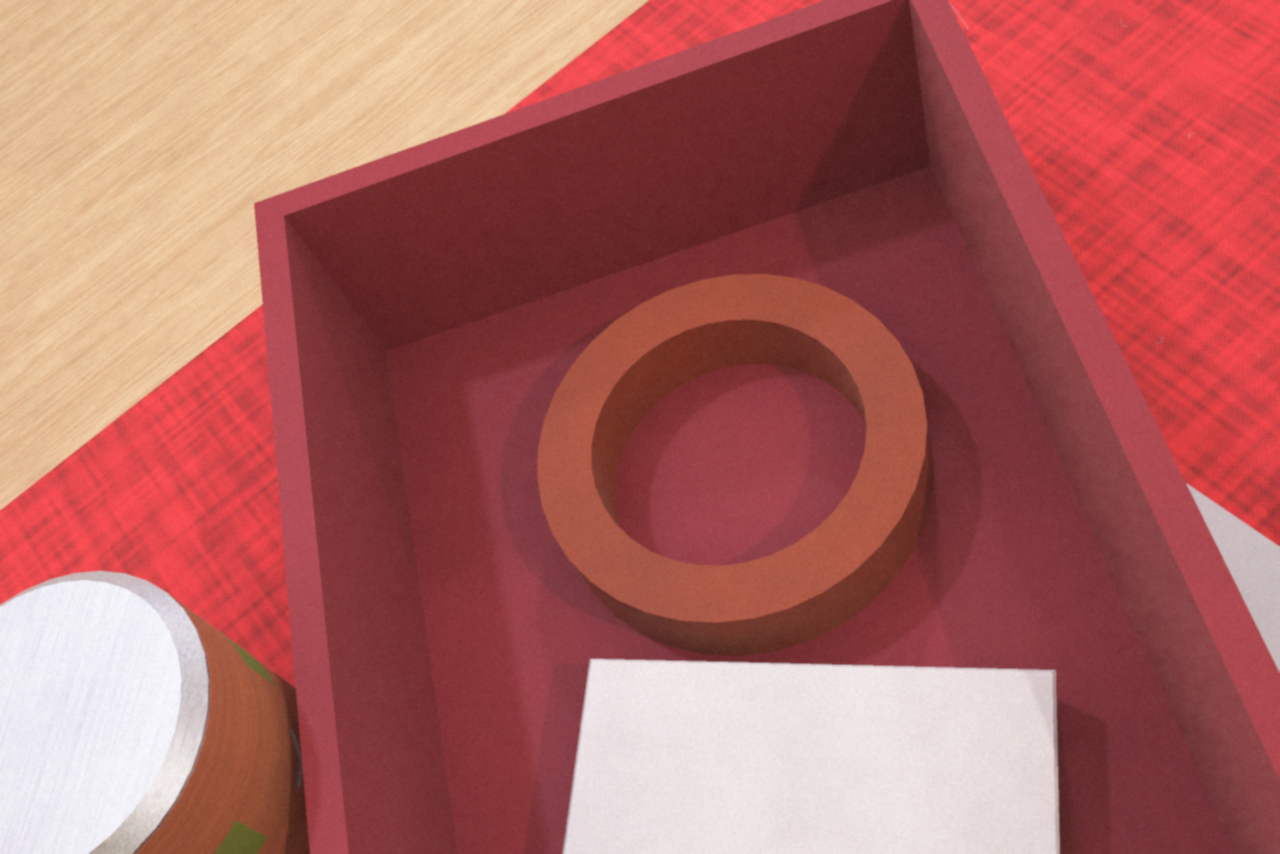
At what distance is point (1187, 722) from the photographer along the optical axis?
0.333 m

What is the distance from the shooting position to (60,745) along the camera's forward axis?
0.298 meters

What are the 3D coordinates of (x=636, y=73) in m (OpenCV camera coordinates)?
(-0.001, -0.098, 0.398)

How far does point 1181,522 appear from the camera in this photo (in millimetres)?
295

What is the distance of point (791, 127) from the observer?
0.419 metres

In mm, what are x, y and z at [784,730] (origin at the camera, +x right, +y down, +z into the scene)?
(35, 73, 348)

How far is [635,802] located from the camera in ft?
1.143

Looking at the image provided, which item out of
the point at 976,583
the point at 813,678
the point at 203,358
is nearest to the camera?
the point at 813,678

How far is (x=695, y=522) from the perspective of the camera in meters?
0.406

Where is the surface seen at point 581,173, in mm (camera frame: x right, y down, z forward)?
(-17, -73, 417)

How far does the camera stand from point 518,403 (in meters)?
0.442

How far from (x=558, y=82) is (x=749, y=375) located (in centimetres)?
15.1

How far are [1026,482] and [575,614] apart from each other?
12.8 centimetres

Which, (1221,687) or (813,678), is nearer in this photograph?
(1221,687)

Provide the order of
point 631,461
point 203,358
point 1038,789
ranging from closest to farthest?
point 1038,789 < point 631,461 < point 203,358

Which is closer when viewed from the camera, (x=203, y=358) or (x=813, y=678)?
(x=813, y=678)

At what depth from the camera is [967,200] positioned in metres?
0.400

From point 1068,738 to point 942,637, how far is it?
4.0 centimetres

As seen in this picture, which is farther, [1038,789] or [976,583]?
[976,583]

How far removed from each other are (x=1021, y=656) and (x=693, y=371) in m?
0.127

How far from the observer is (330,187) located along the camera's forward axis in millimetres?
406

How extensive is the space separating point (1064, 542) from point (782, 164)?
0.140m

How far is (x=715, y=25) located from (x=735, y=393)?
15.5 cm
